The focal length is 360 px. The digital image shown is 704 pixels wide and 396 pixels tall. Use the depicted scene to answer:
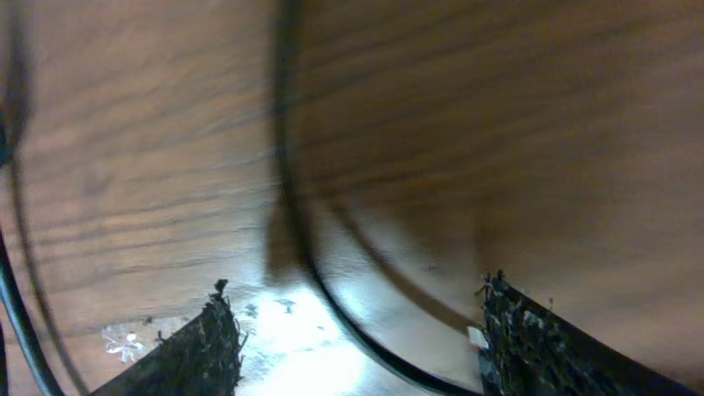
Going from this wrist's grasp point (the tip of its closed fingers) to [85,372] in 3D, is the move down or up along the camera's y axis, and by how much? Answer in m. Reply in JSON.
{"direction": "down", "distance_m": 0.030}

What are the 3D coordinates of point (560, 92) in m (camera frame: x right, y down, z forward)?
(0.053, -0.026, 0.088)

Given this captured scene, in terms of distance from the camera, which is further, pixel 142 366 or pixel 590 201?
pixel 590 201

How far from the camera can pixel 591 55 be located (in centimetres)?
8.5

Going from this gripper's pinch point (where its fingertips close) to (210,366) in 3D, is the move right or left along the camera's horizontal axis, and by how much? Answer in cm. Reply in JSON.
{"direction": "left", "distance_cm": 3.2}

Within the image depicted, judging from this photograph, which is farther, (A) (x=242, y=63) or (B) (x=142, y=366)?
(A) (x=242, y=63)

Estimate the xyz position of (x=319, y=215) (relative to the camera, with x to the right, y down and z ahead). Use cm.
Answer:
(-0.8, 0.5, 10.4)

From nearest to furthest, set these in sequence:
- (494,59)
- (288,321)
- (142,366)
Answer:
(142,366) → (494,59) → (288,321)

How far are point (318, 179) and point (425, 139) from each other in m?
0.03

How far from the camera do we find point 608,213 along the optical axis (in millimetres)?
93

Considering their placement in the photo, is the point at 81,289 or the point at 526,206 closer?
the point at 526,206

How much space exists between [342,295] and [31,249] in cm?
10.8

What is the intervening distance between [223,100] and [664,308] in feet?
0.44

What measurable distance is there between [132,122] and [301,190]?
0.06m

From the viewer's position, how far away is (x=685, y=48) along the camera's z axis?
3.24 inches

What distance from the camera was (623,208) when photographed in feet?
0.30

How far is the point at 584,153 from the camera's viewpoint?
0.09 metres

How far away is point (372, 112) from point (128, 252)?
0.09m

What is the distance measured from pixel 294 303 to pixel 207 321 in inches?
1.30

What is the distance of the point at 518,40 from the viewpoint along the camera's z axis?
0.09 m

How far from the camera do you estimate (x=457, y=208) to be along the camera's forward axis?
0.321 feet

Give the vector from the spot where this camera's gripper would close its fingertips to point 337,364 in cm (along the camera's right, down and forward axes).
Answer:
(-0.4, 1.9, 1.9)

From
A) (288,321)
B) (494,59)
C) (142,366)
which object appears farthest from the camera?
(288,321)

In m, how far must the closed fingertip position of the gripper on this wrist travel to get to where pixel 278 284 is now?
0.03

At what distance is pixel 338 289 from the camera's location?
0.11 meters

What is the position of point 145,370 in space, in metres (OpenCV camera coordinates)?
(-0.036, 0.031, 0.063)

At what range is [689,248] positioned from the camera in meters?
0.09
